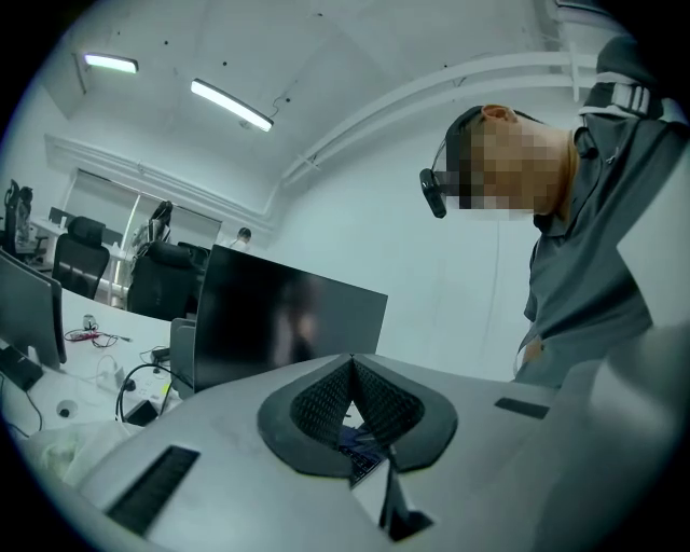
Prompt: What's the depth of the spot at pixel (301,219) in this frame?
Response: 2.33 m.

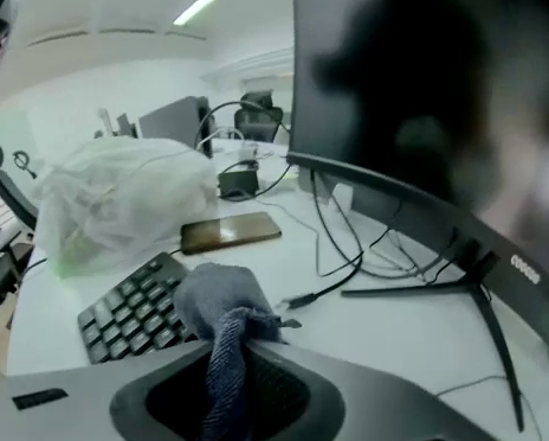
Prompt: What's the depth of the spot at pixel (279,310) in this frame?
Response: 0.17 m.

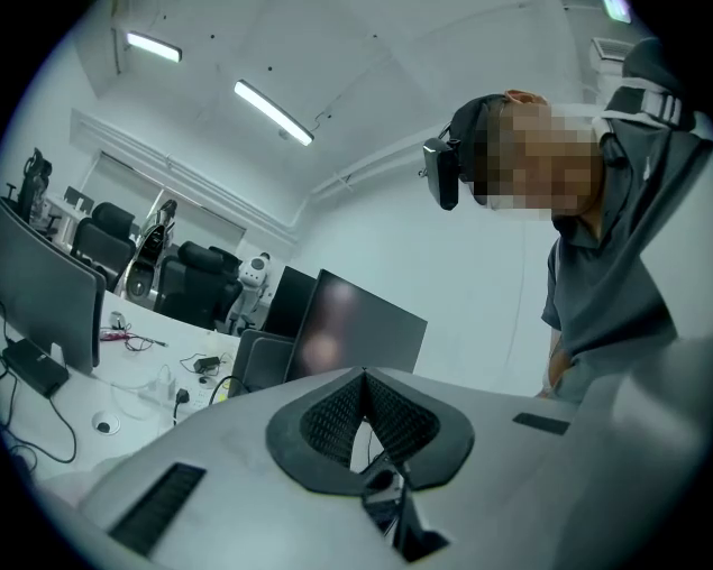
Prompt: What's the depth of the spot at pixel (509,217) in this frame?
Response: 0.93 m.

